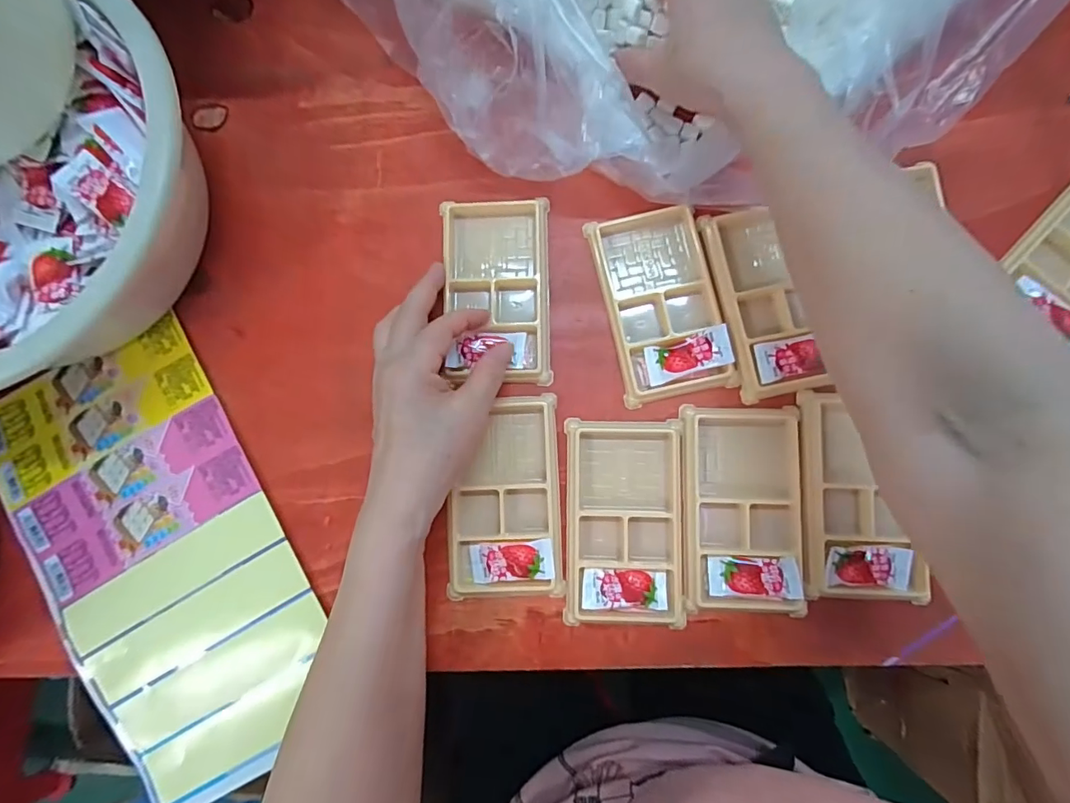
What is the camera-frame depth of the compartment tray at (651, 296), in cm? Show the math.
Edges: (639, 213), (682, 395)
Physical span across the view ≈ 13.3 cm
Span in pixels = √((682 - 639)² + (395 - 213)²) = 187 px
Focal length ≈ 500 px
Depth = focal length · physical span / span in pixels = 500 · 13.3 / 187 = 35.6 cm
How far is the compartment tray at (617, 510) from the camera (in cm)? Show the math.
Edges: (626, 422), (625, 623)
Physical span across the view ≈ 13.7 cm
Span in pixels = √((626 - 625)² + (623 - 422)²) = 201 px
Depth = focal length · physical span / span in pixels = 500 · 13.7 / 201 = 34.1 cm
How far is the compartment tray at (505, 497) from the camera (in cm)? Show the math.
Edges: (499, 398), (506, 595)
Physical span across the view ≈ 13.7 cm
Span in pixels = √((506 - 499)² + (595 - 398)²) = 197 px
Depth = focal length · physical span / span in pixels = 500 · 13.7 / 197 = 34.8 cm
